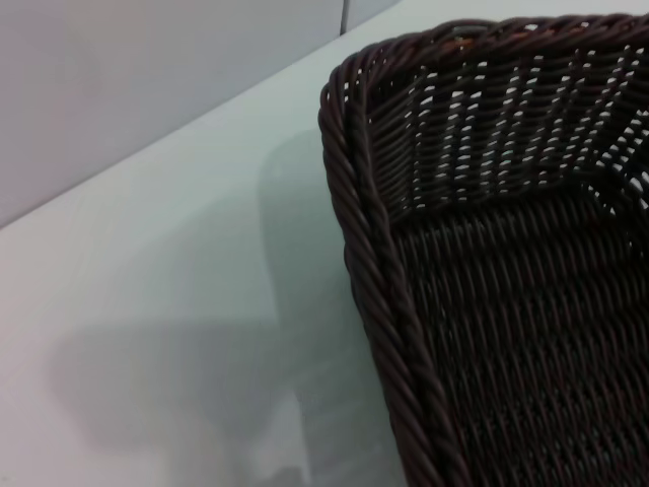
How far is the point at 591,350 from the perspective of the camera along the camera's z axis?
13.79 inches

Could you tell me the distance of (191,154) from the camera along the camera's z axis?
389mm

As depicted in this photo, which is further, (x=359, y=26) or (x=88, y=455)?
(x=359, y=26)

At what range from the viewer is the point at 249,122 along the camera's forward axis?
0.40 meters

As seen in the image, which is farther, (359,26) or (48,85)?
(359,26)

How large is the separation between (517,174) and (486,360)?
0.12 meters

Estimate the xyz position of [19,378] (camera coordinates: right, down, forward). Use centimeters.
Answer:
(-15.4, 6.9, 32.2)

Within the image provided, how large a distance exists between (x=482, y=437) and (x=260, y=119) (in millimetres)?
234

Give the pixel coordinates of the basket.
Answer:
(376, 253)

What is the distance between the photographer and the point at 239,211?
37.5cm

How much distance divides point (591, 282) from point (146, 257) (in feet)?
0.86

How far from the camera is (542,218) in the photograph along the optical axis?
0.38m

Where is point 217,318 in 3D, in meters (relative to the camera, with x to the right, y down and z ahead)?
(-0.056, 0.040, 0.345)

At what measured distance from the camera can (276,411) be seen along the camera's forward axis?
324 mm

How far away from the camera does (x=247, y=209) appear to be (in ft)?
1.23

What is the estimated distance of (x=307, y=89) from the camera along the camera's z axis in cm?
41.3

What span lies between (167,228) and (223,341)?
7.8 centimetres

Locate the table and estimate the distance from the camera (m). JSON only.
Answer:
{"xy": [182, 253], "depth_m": 0.361}
